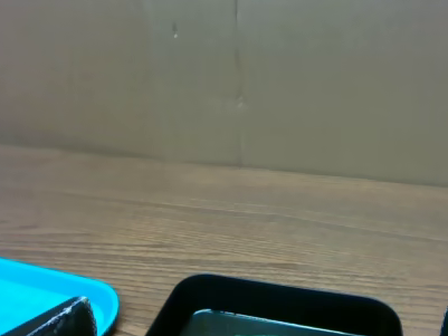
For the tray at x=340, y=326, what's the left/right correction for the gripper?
right: 0.064 m
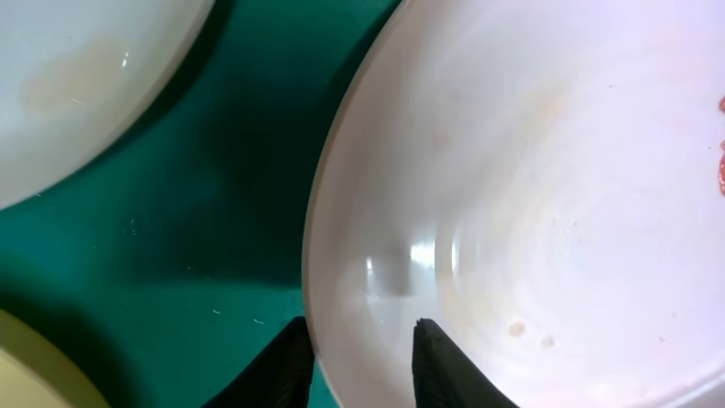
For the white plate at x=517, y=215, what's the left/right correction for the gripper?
right: 0.044 m
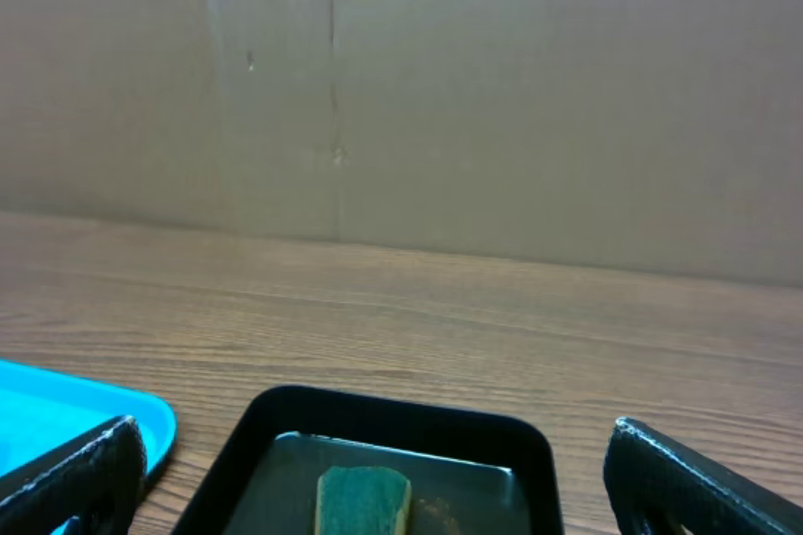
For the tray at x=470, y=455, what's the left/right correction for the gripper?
right: 0.064 m
